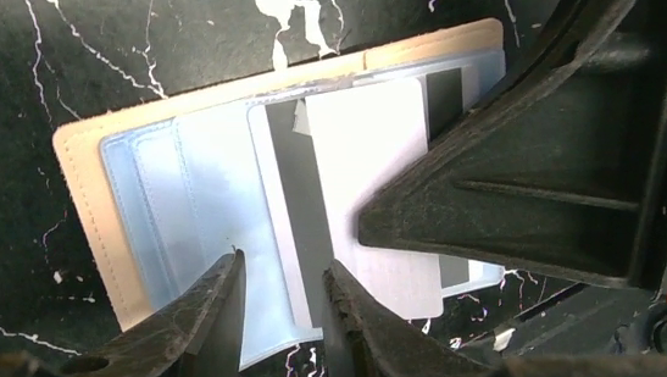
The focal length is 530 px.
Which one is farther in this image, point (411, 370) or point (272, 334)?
point (272, 334)

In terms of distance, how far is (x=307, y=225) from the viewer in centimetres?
18.3

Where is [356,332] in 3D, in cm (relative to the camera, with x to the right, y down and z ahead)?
(0.4, 2.5, 9.0)

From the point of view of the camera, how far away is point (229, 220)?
17.5cm

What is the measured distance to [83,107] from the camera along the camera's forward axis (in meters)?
0.15

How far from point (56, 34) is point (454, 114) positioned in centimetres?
13.1

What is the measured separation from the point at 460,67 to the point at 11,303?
0.17 meters

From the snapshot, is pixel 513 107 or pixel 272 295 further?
pixel 272 295

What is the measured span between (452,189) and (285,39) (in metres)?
0.07

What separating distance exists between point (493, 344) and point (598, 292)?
7.0 centimetres

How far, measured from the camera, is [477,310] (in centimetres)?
25.1

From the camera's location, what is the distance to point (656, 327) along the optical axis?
1.059 feet

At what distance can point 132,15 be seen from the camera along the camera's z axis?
0.15 metres

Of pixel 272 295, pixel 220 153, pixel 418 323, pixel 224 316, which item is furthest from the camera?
pixel 418 323

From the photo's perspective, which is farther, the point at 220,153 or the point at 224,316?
the point at 220,153

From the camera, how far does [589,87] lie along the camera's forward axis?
147 millimetres

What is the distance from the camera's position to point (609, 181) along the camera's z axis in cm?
15.4

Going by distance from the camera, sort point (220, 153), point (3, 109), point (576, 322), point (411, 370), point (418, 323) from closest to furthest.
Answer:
point (411, 370) < point (3, 109) < point (220, 153) < point (418, 323) < point (576, 322)

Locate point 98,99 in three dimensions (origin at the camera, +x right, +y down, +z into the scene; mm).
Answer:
(-69, -26, 150)

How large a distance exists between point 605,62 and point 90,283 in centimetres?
16.2

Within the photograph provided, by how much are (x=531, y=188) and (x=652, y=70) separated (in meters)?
0.04

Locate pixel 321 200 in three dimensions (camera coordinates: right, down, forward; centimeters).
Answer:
(-0.4, 0.4, 18.1)

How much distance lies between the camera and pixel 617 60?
0.14 meters
